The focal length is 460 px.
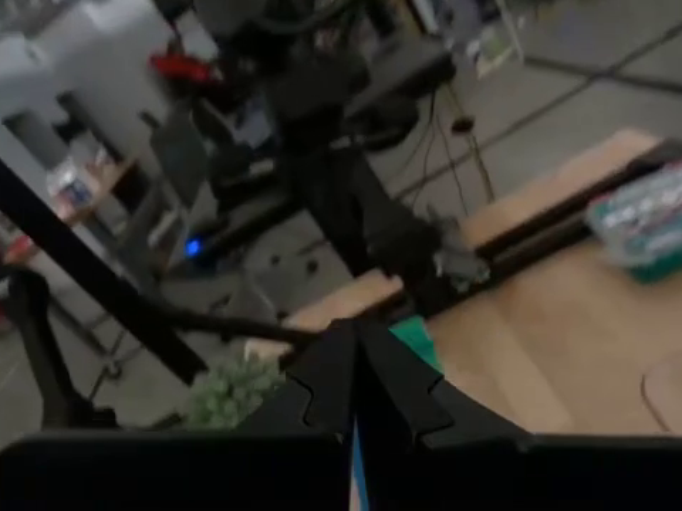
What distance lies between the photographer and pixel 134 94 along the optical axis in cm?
408.7

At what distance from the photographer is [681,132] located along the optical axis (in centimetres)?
192.5

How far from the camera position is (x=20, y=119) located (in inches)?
149.14

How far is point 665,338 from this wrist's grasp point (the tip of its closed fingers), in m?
0.496

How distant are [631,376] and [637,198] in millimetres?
225

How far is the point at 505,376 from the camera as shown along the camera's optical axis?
543 mm

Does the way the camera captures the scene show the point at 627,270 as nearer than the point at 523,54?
Yes

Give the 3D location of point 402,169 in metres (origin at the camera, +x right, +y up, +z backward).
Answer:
(0.389, 0.553, -3.003)

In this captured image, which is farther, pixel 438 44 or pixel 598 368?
pixel 438 44

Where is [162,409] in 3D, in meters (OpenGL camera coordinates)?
(-0.912, -0.788, -2.255)

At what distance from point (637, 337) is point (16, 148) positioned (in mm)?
4898

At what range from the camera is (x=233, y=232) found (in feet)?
3.326

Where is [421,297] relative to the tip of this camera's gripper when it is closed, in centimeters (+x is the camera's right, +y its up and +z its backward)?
(11.2, -4.1, -55.7)

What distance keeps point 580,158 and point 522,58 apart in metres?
2.981

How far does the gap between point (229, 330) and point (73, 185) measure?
2310 millimetres

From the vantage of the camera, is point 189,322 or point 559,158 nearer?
point 189,322

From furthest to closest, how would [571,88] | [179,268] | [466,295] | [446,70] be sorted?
[571,88] > [179,268] > [446,70] > [466,295]

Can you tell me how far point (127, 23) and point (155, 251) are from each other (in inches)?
97.31

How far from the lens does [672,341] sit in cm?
47.7

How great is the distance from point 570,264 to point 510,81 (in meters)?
2.924

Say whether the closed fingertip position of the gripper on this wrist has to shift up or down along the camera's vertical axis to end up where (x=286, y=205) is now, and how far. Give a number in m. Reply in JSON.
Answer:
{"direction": "up", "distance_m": 0.129}

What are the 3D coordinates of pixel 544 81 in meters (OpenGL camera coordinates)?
(1.229, 1.057, -2.885)

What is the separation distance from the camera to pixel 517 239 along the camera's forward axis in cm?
68.9

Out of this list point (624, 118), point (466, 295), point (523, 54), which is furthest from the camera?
point (523, 54)

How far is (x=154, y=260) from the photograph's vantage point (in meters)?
2.749

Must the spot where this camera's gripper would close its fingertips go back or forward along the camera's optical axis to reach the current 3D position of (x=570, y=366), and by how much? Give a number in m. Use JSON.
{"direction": "forward", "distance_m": 0.402}

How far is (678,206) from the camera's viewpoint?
0.532 metres
